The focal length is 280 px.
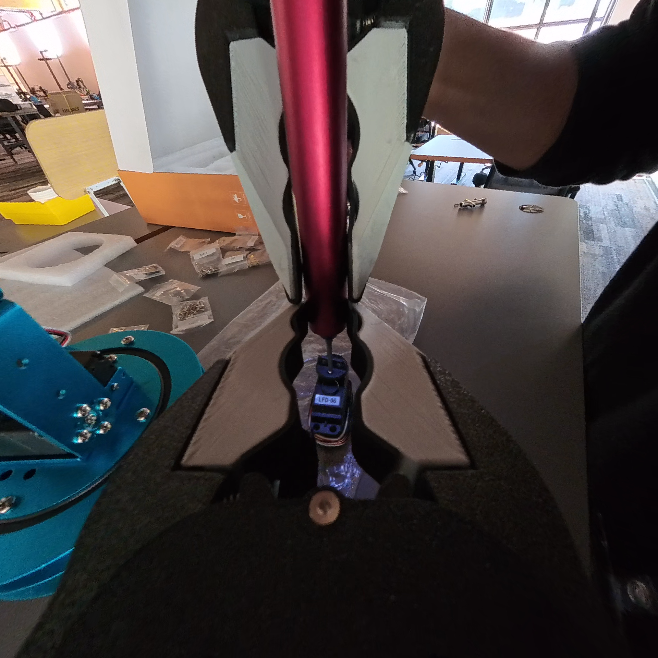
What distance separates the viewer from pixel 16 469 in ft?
0.374

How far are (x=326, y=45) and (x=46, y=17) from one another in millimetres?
8196

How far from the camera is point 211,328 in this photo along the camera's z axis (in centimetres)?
28.3

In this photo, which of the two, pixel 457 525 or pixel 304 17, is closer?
pixel 457 525

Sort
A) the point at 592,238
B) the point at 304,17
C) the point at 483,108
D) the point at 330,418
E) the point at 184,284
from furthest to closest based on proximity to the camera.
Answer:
the point at 592,238 → the point at 184,284 → the point at 483,108 → the point at 330,418 → the point at 304,17

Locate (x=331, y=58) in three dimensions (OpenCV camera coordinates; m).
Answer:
(0.001, -0.075, 0.076)

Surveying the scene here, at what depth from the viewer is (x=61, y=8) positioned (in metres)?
4.518

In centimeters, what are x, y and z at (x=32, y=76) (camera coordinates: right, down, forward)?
(-518.1, -442.0, 482.7)

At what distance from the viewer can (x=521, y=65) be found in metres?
0.195

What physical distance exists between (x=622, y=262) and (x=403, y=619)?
10.407 feet

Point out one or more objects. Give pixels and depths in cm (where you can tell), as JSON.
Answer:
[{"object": "dark table", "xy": [480, 284], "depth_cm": 31.2}, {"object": "orange-and-white box", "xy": [178, 192], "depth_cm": 42.4}, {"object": "screwdriver", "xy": [313, 160], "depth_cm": 9.1}, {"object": "clear plastic bag", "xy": [392, 306]}, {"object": "small black servo", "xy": [329, 413], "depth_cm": 16.7}]

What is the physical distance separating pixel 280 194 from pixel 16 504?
15.7cm

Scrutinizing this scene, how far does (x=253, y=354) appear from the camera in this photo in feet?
0.314

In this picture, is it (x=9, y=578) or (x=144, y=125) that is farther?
(x=144, y=125)

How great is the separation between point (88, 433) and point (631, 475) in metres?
0.259

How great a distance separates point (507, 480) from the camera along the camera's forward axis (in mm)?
60

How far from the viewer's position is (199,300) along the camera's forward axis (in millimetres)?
317

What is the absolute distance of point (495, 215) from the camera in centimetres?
44.1
